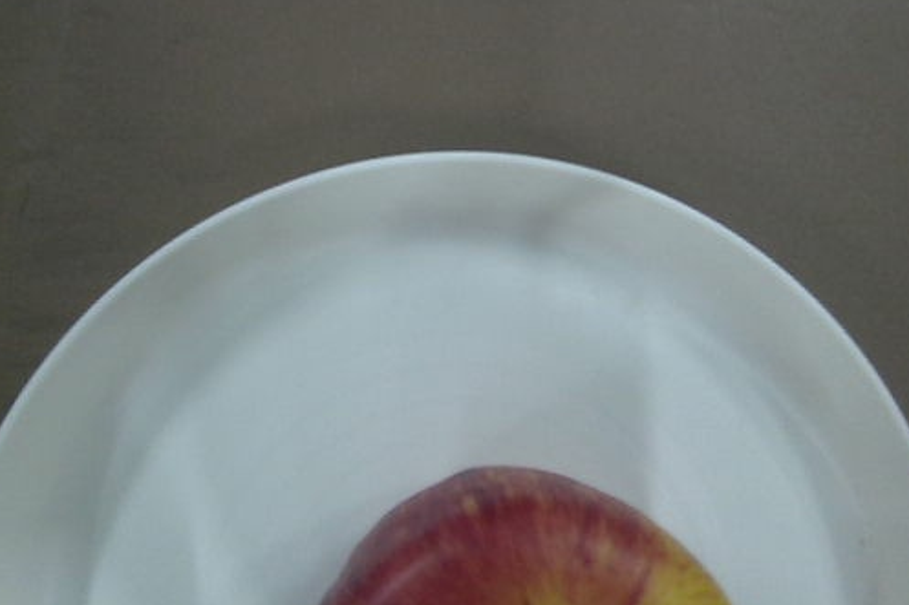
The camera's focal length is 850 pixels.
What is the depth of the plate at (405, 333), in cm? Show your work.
Real span ≈ 16.7 cm
Opposite edges: (8, 416), (900, 416)
Span in the image = 900 − 8 = 892 px
Distance = focal length × real span / span in the image = 850 × 16.7 / 892 = 15.9 cm
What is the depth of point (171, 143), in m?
0.180
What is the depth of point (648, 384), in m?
0.174
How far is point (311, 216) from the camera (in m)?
0.165
